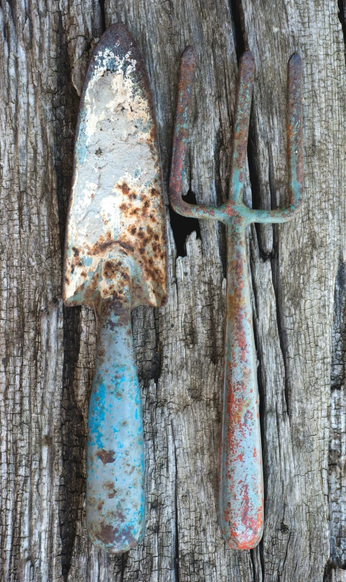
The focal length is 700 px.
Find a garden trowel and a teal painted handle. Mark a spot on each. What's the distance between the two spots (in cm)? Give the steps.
Garden trowel: pixel (114, 273), depth ≈ 39.5 cm
Teal painted handle: pixel (116, 438), depth ≈ 36.6 cm
Offset in the image plane ≈ 8.8 cm
Depth offset = 39.5 - 36.6 = 2.9 cm
Straight-line distance = sqrt(offset in the image plane^2 + depth offset^2) = sqrt(8.8^2 + 2.9^2) = 9.3 cm
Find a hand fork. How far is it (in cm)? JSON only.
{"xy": [239, 292], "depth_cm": 38.7}
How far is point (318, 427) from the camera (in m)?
0.427
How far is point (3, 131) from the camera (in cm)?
42.3
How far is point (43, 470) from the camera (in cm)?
41.2
